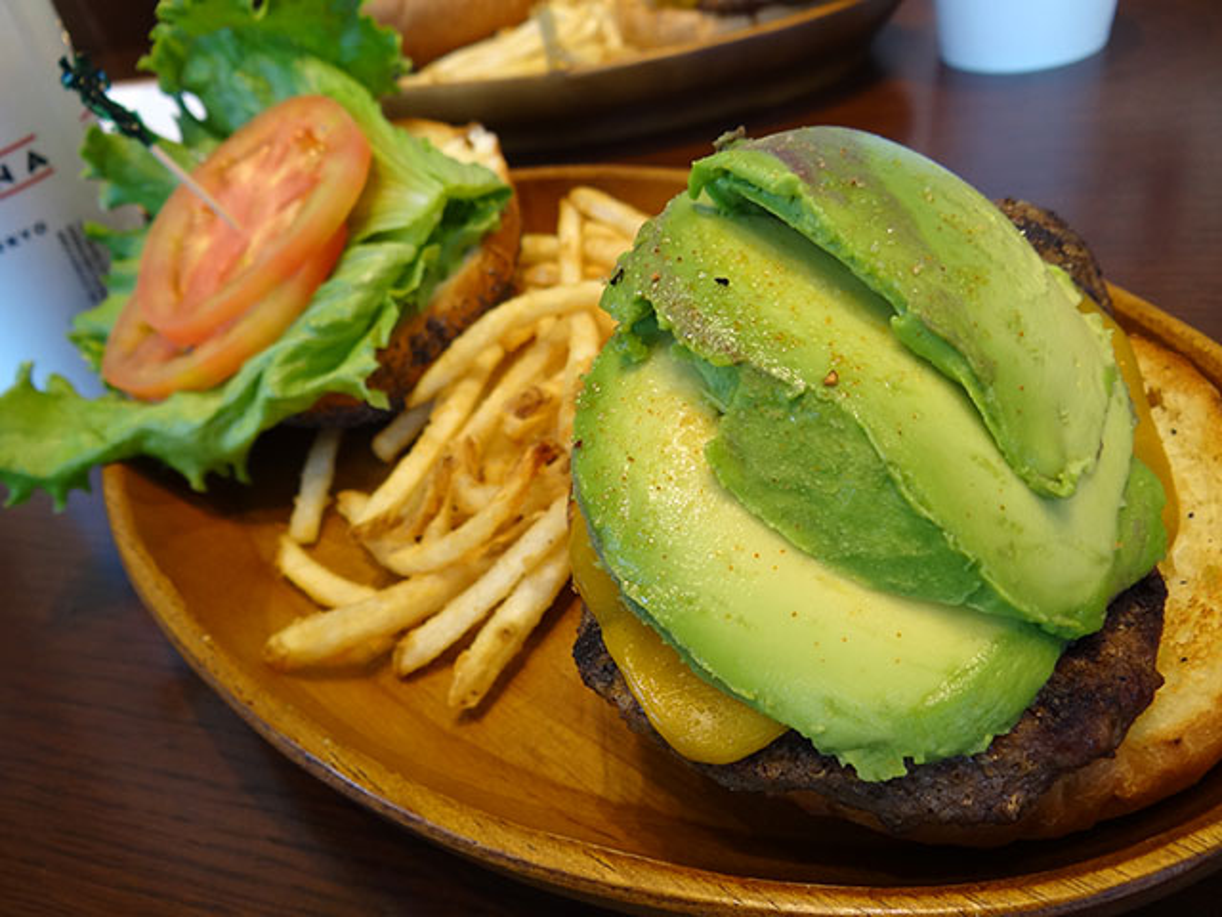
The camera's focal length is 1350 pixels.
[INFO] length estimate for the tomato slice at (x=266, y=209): 7.0 cm
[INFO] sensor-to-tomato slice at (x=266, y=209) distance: 32.7 cm
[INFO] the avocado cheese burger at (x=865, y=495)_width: 10.9 cm
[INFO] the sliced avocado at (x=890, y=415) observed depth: 19.4 cm
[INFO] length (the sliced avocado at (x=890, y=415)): 8.7 cm
